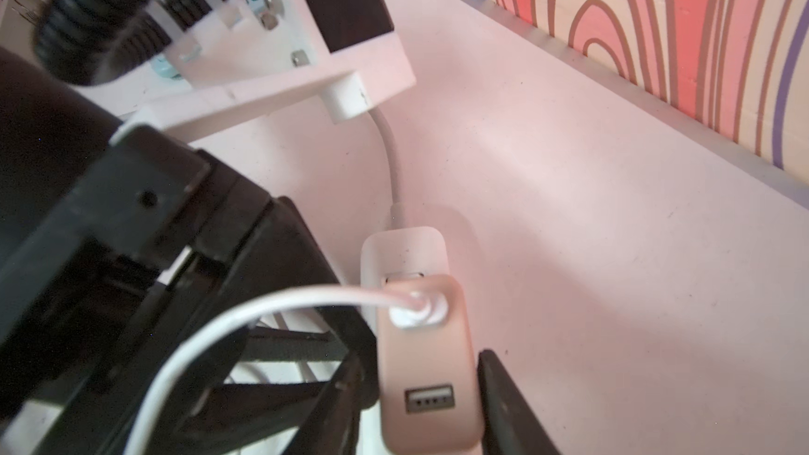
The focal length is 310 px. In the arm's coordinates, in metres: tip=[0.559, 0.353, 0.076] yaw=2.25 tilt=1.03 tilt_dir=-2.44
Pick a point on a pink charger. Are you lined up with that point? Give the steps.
Pink charger: at (428, 376)
Spot straight below the gripper: (424, 367)
Gap right in the picture ≈ 0.002 m
Gap up in the picture ≈ -0.003 m
Picture right, in the arm's axes = (cos(yaw), sin(yaw)) = (cos(2.25), sin(2.25)) = (-0.628, 0.778)
Picture up, in the arm's axes = (-sin(yaw), cos(yaw)) = (-0.778, -0.628)
Move = gap right × picture right + gap up × picture up = 0.002 × (-0.628, 0.778) + (-0.003) × (-0.778, -0.628) = (0.001, 0.003) m
Target = tip + move = (0.559, 0.353) + (0.001, 0.003) = (0.560, 0.356) m
Length of the move = √(0.001² + 0.003²) = 0.003 m
Lined up (within 0.02 m)? 0.003 < 0.02, so yes
